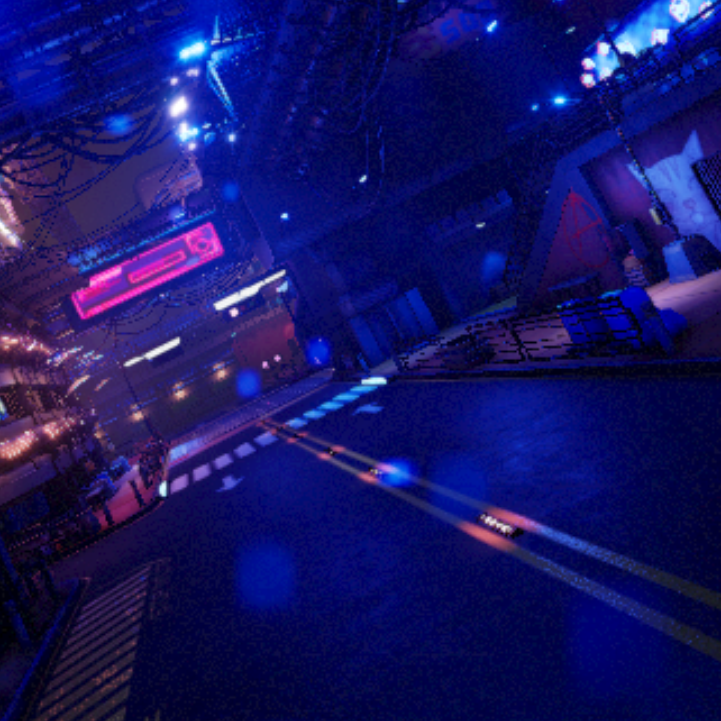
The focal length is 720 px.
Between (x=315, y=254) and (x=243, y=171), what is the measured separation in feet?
20.3

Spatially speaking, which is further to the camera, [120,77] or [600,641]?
[120,77]

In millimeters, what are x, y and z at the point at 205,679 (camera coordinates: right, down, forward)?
(-2193, 4260, 10117)

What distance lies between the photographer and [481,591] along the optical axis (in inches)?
361

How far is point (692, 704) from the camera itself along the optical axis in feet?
19.8

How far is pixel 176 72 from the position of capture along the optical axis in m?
25.2

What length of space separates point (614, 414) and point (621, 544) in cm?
492

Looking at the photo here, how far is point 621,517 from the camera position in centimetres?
947

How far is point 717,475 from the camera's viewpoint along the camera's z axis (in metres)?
9.47

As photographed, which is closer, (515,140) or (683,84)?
(683,84)

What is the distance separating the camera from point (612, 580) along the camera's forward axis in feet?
26.8

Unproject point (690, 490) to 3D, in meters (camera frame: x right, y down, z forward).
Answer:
(3.69, 1.41, 9.38)

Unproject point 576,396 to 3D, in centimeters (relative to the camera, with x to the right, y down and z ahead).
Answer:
(415, 59, 1563)

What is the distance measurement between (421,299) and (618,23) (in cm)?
1674

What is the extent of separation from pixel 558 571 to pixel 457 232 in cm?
3186

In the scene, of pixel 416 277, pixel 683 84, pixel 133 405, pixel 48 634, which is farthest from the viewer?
pixel 133 405

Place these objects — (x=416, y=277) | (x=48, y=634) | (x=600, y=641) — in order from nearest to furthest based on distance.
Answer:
(x=600, y=641) → (x=48, y=634) → (x=416, y=277)

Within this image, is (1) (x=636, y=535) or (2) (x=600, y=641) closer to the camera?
(2) (x=600, y=641)

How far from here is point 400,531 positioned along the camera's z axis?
40.8 ft

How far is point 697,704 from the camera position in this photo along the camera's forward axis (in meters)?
6.03

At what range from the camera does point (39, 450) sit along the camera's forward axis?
1262 inches

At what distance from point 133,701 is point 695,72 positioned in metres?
18.3

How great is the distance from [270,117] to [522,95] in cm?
1677
